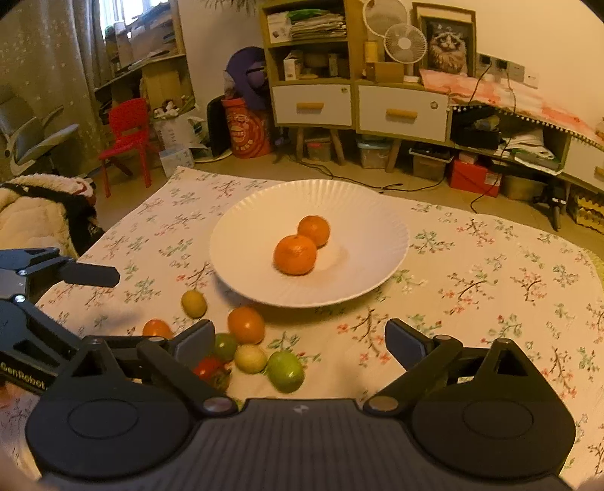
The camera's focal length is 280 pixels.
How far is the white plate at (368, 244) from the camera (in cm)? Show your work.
Actual size ≈ 20.4 cm
Opposite edges: (209, 252), (408, 235)
Apparent size = √((408 - 209)² + (252 - 235)²) = 200 px
Distance = focal length × actual size / apparent size = 280 × 20.4 / 200 = 28.6 cm
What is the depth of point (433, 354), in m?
0.081
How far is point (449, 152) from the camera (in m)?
0.992
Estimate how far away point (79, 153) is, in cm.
161.5
